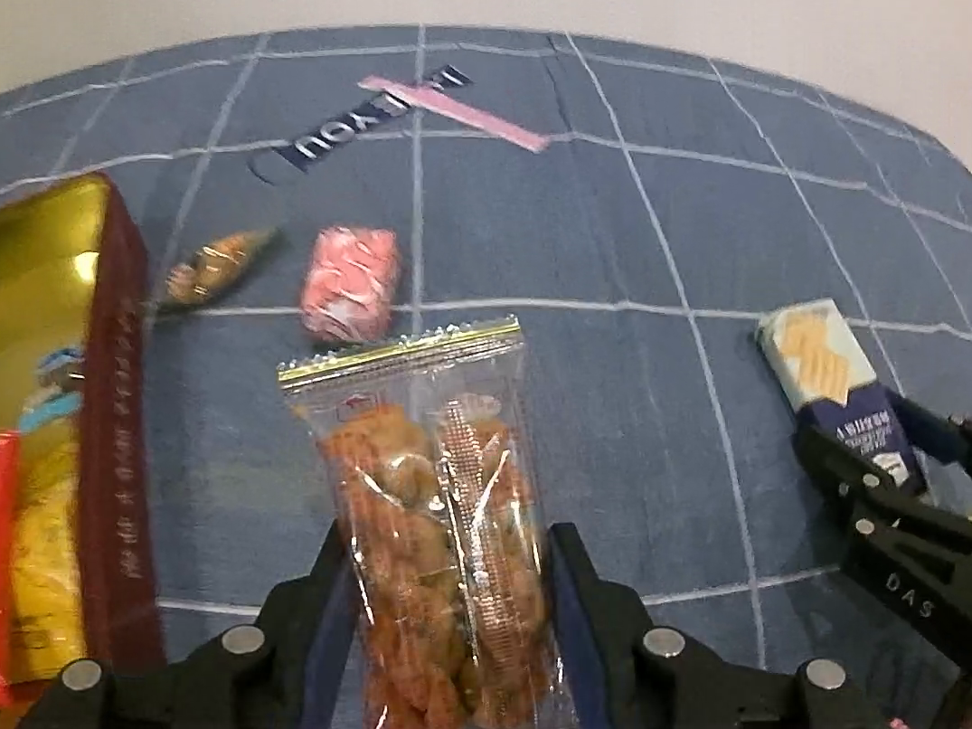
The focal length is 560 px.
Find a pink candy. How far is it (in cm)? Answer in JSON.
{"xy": [353, 269], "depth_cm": 21.1}
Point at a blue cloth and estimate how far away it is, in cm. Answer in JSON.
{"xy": [695, 195], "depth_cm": 28.3}
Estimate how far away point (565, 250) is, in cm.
25.3
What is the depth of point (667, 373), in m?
0.22
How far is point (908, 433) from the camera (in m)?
0.19
